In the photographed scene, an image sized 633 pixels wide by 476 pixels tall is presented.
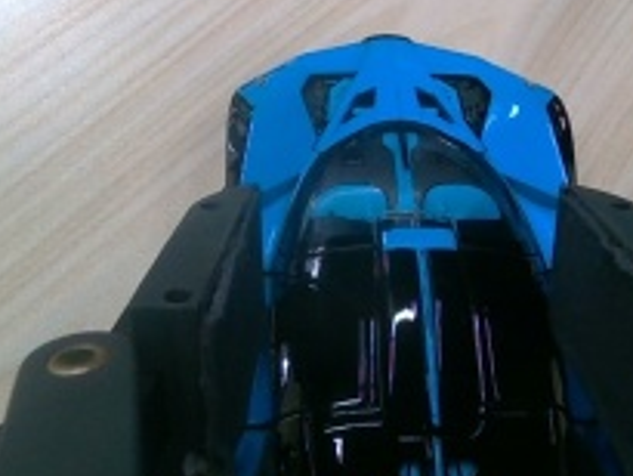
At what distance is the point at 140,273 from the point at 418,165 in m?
0.060

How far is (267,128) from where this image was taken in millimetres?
122

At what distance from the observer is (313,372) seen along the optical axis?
0.289 ft

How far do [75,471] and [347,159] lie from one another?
81mm

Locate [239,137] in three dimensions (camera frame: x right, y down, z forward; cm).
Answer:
(-1.3, -1.7, 11.6)

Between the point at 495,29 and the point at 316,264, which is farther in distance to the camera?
the point at 495,29

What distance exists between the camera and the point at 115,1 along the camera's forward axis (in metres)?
0.174

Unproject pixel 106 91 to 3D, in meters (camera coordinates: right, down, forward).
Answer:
(-0.050, -0.035, 0.159)

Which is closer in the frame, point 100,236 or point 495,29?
point 100,236

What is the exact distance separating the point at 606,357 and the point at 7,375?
10.5 centimetres

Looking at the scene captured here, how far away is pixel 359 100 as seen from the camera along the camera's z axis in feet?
0.434

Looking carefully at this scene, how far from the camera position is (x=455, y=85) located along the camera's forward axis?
0.451 ft

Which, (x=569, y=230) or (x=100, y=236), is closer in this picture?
(x=569, y=230)

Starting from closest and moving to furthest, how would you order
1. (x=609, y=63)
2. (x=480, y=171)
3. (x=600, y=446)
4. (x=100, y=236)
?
(x=600, y=446) → (x=480, y=171) → (x=100, y=236) → (x=609, y=63)

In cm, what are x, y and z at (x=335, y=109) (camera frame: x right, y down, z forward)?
(0.4, -2.5, 13.2)

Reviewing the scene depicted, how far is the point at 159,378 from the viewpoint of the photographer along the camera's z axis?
0.229 feet

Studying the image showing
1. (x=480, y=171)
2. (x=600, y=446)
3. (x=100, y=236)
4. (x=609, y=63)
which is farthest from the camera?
(x=609, y=63)

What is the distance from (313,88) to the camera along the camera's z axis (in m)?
0.134

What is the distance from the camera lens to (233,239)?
0.081m

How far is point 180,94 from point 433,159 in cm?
6.8

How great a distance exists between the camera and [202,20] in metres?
0.171

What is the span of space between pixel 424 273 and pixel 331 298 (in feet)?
0.055
